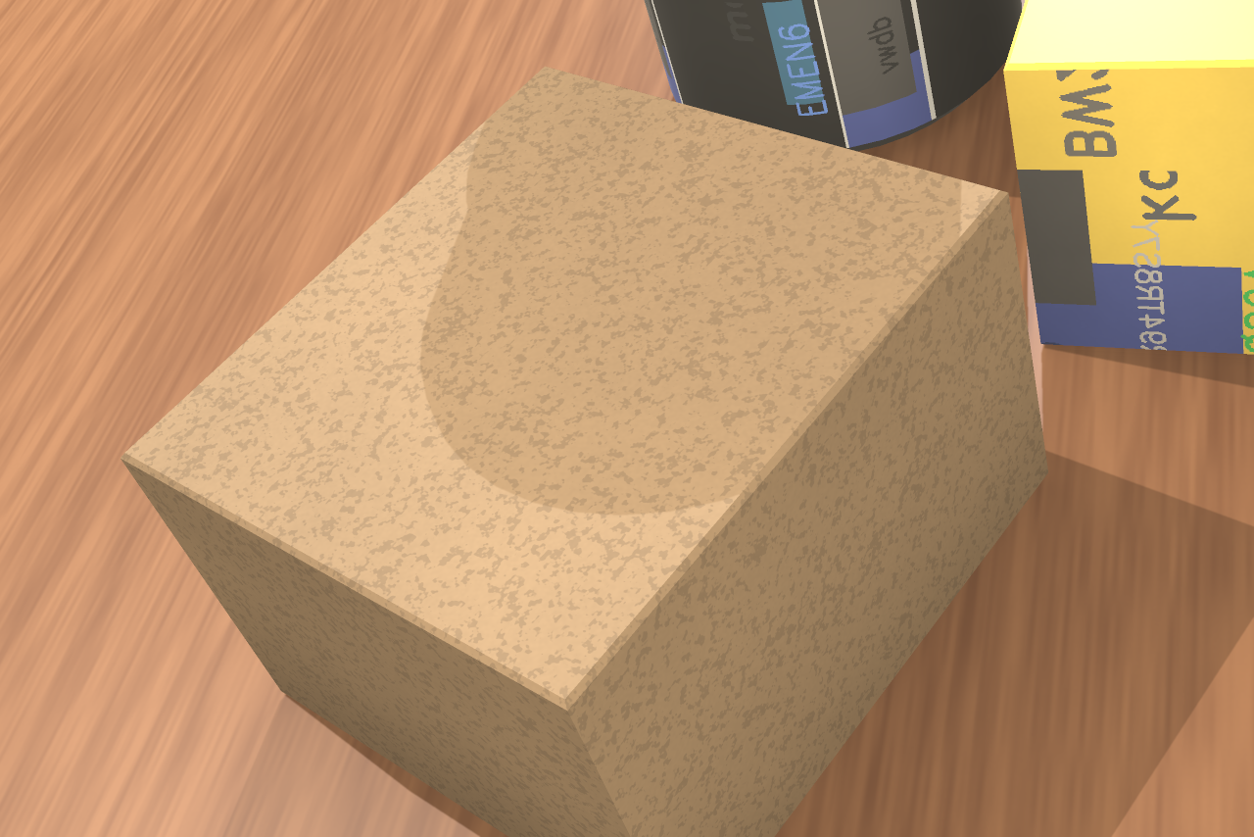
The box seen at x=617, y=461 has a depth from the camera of 23 centimetres.
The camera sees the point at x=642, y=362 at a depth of 25 centimetres.
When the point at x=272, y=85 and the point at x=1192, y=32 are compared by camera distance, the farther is the point at x=272, y=85.
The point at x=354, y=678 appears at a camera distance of 27 centimetres.
